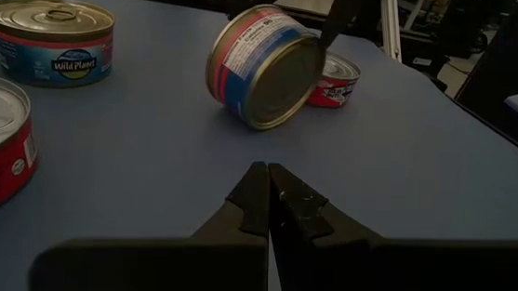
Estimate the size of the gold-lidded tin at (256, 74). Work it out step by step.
Physical span ≈ 7.5 cm
Opposite edges: (231, 110), (296, 21)
Apparent span = √((296 − 231)² + (110 − 21)²) = 110 px
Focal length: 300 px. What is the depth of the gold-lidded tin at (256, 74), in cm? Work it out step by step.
Distance from the camera = focal length × physical span / apparent span = 300 × 7.5 / 110 = 20.5 cm
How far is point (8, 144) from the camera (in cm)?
12.9
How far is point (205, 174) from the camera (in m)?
0.181
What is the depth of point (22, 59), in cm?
20.5
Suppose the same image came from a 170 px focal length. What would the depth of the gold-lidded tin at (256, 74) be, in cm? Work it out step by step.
Distance from the camera = focal length × physical span / apparent span = 170 × 7.5 / 110 = 11.6 cm
